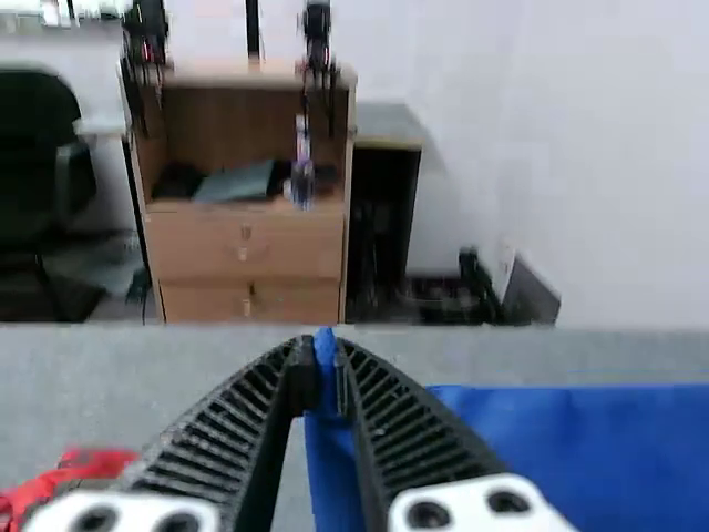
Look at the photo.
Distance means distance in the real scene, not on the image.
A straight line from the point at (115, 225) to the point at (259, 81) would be 1.30 metres long.
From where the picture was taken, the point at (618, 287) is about 1.25 metres away.
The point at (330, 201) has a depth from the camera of 1.57 metres.
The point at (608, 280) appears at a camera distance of 1.29 metres.
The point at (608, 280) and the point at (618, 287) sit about 0.05 metres from each other.
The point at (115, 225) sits 2.37 metres from the camera.
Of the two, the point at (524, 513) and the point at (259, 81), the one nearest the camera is the point at (524, 513).
